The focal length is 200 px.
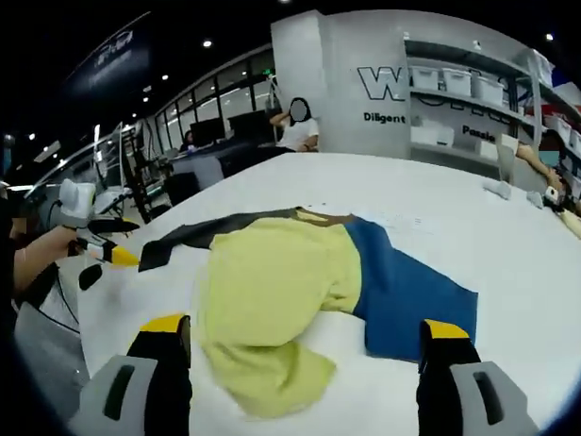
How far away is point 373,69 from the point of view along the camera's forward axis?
1.790 metres

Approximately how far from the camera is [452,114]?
1.525 m

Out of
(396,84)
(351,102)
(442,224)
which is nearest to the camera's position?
(442,224)

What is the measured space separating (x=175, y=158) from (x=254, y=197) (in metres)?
2.559

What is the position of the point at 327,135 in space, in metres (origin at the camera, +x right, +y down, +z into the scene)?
(0.473, -1.084, 2.416)

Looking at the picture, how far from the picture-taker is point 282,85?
218.7cm

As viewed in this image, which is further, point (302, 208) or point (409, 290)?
point (302, 208)

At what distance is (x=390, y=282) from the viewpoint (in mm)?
233

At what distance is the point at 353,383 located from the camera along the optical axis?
0.135 metres

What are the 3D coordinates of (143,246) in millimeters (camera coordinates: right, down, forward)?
(-369, 65, 397)

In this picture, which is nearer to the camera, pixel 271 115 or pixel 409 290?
pixel 409 290

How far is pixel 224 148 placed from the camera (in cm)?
211.7

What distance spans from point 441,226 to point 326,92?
90.26 inches

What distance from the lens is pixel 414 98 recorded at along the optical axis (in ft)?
5.608

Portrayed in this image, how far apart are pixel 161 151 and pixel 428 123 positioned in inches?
264.71

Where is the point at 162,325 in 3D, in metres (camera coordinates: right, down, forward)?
(-0.066, 0.052, 0.074)

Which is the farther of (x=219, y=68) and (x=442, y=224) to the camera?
(x=219, y=68)

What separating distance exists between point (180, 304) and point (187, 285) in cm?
4.1

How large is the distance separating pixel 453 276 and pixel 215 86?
4.850 meters

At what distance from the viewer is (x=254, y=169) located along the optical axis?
2.906 feet

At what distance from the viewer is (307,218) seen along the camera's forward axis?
0.416 metres

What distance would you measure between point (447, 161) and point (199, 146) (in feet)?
10.626

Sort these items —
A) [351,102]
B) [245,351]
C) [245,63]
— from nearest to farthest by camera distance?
1. [245,351]
2. [351,102]
3. [245,63]
